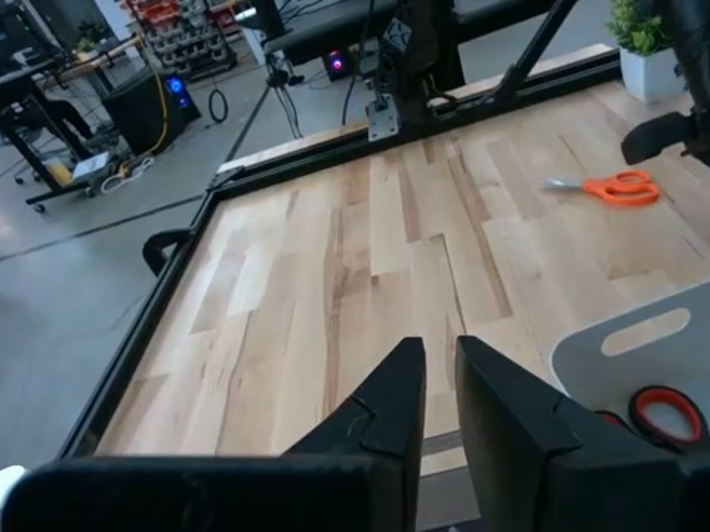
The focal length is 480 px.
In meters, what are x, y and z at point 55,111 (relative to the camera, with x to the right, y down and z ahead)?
(-2.536, -1.314, 4.288)

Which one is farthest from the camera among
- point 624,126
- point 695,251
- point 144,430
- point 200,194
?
point 200,194

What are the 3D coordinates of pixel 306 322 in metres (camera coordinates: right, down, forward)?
(-0.049, 0.060, 0.510)

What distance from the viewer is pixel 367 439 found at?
61mm

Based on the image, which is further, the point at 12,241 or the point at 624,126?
the point at 12,241

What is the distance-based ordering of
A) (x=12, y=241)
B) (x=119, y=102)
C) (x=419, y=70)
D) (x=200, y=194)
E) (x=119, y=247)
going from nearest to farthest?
(x=419, y=70)
(x=119, y=247)
(x=200, y=194)
(x=12, y=241)
(x=119, y=102)

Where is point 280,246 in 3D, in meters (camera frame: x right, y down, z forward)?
(-0.099, -0.027, 0.660)

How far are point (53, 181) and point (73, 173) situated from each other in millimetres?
171

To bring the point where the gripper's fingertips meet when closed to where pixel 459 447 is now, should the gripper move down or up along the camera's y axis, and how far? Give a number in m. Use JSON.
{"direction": "down", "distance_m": 0.111}

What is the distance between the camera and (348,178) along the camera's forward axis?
0.751 m

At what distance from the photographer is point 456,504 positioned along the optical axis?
30.6 cm

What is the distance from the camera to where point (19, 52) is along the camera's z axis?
4064mm

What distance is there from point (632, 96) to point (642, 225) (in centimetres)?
30.5

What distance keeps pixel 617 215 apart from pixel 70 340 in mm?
2690

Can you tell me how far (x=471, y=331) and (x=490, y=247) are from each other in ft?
0.393

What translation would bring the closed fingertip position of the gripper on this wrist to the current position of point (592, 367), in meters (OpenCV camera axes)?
(0.124, 0.041, 0.169)

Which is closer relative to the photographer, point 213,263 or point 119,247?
point 213,263

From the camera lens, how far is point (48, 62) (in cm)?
394.6

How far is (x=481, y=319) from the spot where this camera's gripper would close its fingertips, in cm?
33.2

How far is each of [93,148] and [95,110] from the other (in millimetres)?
551

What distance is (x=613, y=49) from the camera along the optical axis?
746 mm

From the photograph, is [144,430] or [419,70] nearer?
[144,430]

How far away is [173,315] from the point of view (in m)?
0.613

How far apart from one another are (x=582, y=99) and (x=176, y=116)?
16.064ft

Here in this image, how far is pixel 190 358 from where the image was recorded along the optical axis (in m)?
0.533

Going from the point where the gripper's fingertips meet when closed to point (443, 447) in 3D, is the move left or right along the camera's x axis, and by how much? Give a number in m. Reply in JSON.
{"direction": "right", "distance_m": 0.045}

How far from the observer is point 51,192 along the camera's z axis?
4340 mm
